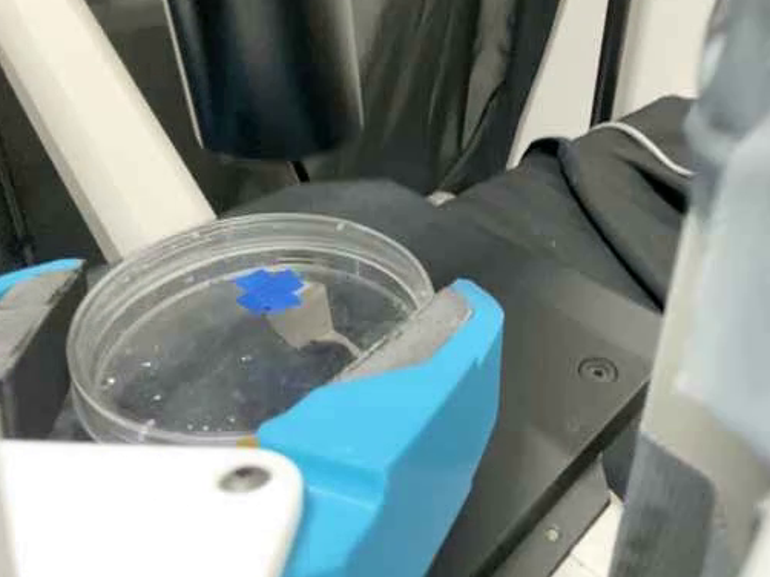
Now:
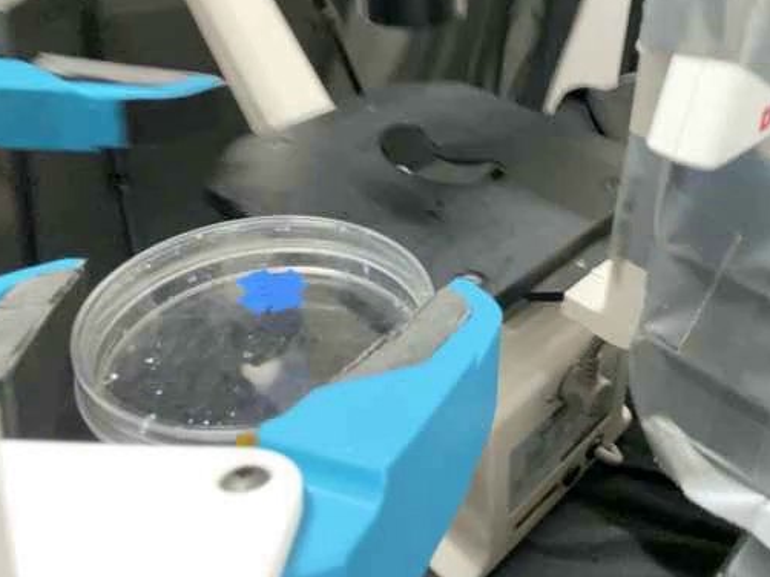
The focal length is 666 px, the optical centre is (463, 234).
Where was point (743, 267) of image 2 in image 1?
out of view
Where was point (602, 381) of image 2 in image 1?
out of view
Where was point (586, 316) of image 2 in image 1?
out of view
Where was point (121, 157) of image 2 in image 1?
[20, 218]
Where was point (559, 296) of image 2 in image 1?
out of view
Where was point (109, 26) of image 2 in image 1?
out of view
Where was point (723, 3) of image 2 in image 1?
out of view
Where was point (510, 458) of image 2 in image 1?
out of view
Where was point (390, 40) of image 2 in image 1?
hidden
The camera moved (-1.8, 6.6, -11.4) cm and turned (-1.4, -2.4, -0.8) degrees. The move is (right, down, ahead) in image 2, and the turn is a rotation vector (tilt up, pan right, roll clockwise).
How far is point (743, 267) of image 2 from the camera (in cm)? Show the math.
Same point in image 1: out of view, so can't triangulate
Estimated depth ≈ 18.8 cm
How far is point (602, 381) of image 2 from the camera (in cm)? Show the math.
Same point in image 1: out of view, so can't triangulate
Estimated depth ≈ 31.8 cm
